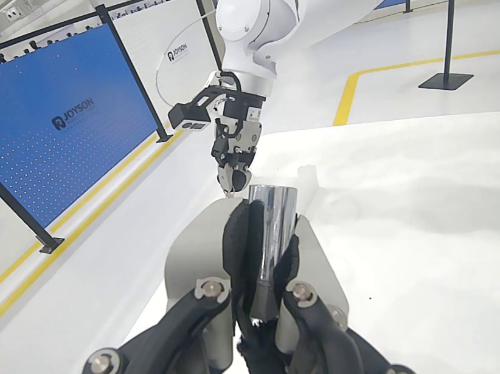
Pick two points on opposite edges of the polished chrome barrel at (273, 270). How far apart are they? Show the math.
Actual size ≈ 5.0 cm
Edges: (273, 186), (273, 319)
Size in the image = 319 - 186 = 133 px
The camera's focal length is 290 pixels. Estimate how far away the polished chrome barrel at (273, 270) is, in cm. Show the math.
Depth = focal length * actual size / size in the image = 290 * 5.0 / 133 = 10.9 cm
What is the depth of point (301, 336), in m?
0.086
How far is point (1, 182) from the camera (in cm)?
171.4
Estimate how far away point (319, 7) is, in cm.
34.7
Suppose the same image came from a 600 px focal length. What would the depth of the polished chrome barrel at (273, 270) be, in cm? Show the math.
Depth = focal length * actual size / size in the image = 600 * 5.0 / 133 = 22.6 cm
